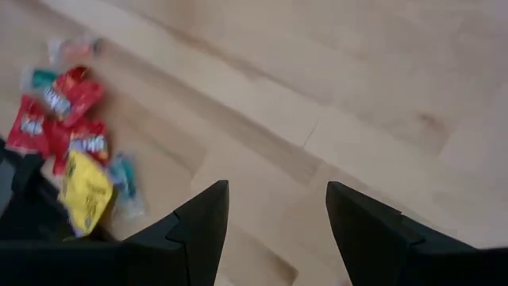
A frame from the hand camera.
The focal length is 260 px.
Input: If you stood in front of the camera facing into its lens, which hand would be on the side of the red packet at column 27, row 139: right or left?
Output: right
Input: Which direction, right or left, would the yellow packet at column 87, row 193 travel in this view if relocated to the gripper's other side?
Output: right
Input: Taking x to grow rightward, would the offset dx = x_centre - x_object for the yellow packet at column 87, row 193 be positive or negative?
Output: positive
